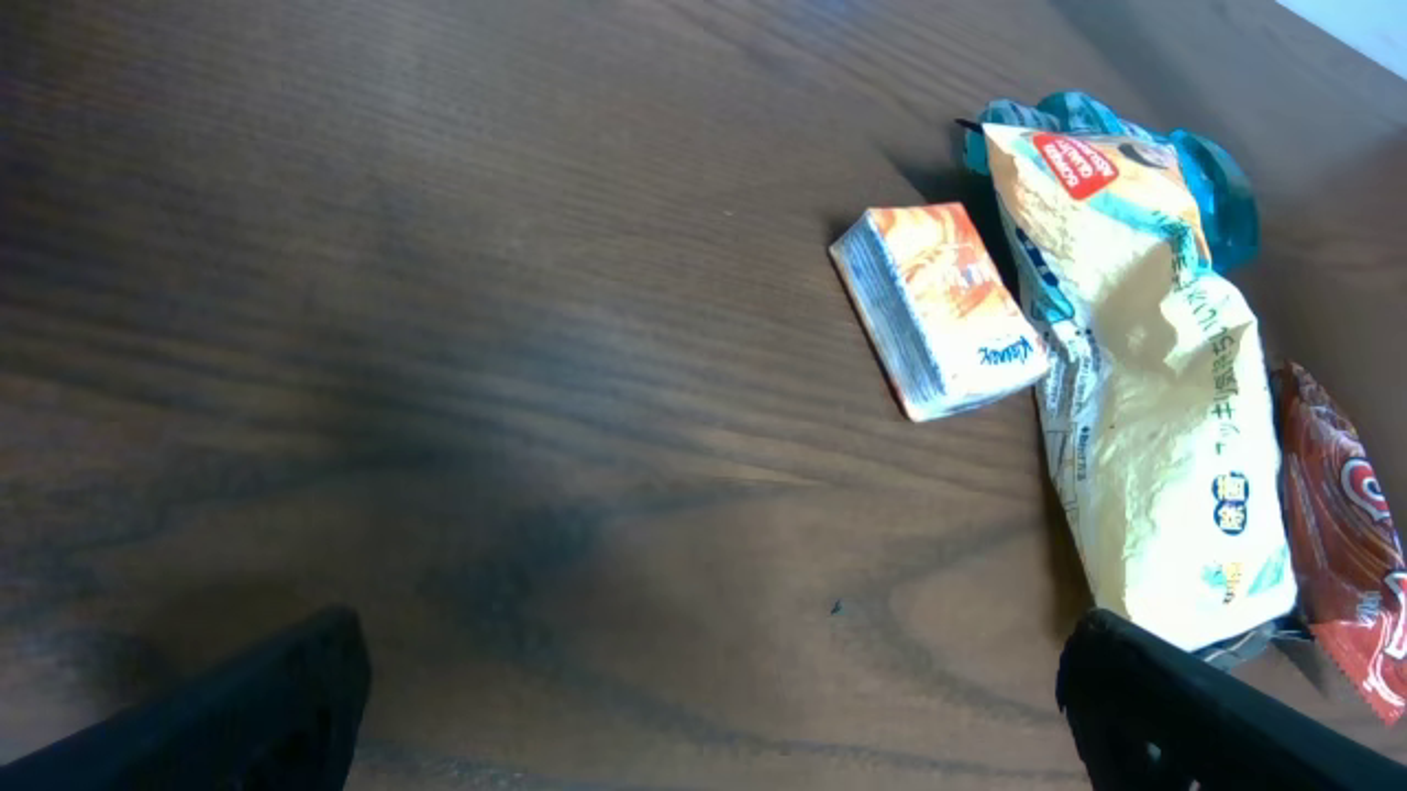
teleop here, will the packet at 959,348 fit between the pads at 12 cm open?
yes
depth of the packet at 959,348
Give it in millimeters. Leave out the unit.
234
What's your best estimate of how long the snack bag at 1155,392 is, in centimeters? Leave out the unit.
17.4
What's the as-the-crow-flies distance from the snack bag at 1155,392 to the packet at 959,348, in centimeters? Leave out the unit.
7.2
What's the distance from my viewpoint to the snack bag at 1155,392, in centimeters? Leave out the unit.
24.2
